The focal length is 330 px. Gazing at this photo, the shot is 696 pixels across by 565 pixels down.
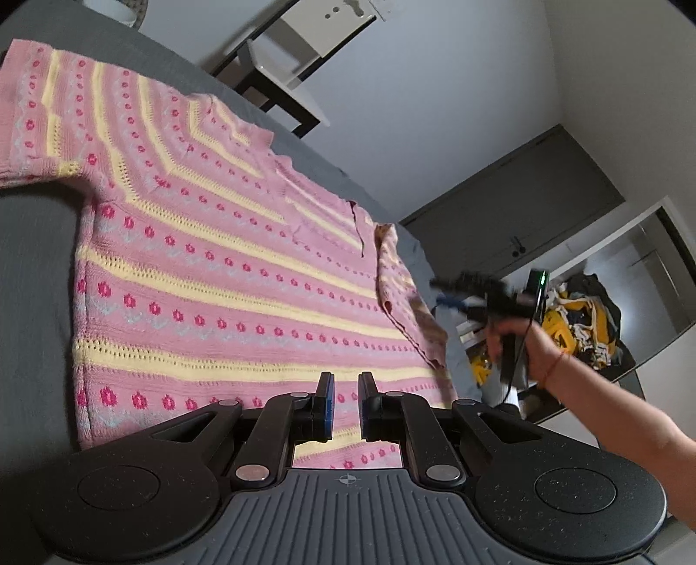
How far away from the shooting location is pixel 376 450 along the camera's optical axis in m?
0.237

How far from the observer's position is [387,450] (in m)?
0.248

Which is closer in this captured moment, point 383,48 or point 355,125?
point 383,48

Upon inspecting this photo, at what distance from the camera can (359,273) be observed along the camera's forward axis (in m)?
0.383

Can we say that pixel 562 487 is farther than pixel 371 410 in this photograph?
No

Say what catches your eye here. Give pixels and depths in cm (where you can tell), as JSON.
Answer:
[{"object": "dark door", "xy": [522, 196], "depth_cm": 218.8}, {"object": "grey bed", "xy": [35, 270]}, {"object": "pink sweater", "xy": [226, 278], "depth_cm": 20.0}]

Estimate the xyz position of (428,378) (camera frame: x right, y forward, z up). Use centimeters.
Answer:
(10.9, 41.7, -9.9)

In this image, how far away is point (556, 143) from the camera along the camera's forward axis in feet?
6.810

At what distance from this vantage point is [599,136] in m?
1.658

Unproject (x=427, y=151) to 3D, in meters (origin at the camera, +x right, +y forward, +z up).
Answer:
(0.581, 2.099, 1.088)

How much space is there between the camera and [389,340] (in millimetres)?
363

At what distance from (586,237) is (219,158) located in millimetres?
2523

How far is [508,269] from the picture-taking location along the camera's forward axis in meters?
2.166

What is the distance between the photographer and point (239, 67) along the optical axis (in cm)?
106.7

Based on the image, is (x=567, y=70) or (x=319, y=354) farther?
(x=567, y=70)

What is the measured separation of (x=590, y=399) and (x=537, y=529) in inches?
16.65

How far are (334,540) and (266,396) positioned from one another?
152 millimetres

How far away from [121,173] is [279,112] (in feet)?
5.286
